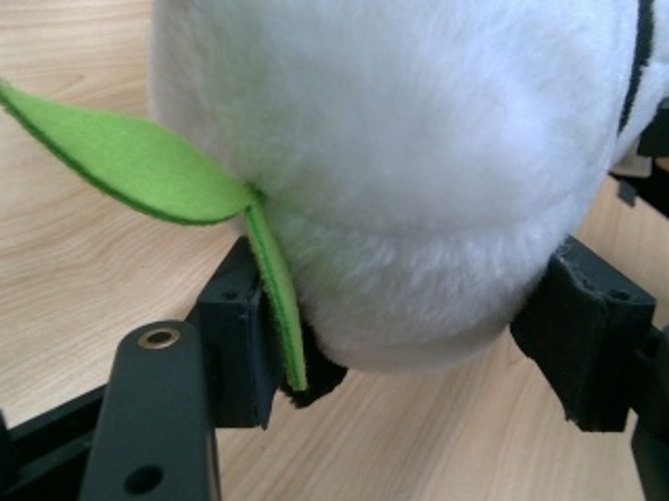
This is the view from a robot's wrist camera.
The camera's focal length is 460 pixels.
How far away from the viewer does the spot at pixel (571,376) sit in m? Just the number.
Answer: 0.074
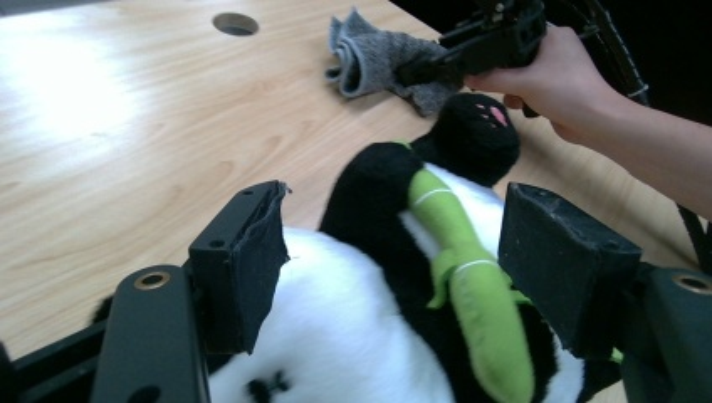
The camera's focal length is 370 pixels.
How far away from the viewer does the spot at pixel (244,217) sit in m? Just the number.
Answer: 0.079
